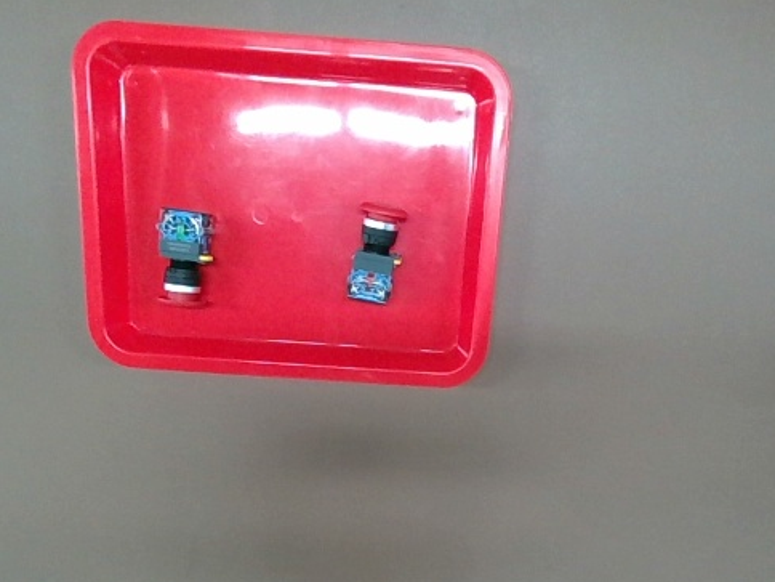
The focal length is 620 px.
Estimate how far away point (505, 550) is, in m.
0.600
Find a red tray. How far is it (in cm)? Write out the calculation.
Pixel: (269, 132)
Endpoints: (80, 190), (498, 222)
Size in the image = sqrt((498 - 80)**2 + (222 - 190)**2) = 419 px
Real size ~ 33.0 cm
Depth = focal length * real size / size in the image = 620 * 33.0 / 419 = 48.8 cm
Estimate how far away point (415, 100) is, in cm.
49.3
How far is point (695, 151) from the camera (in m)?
0.511
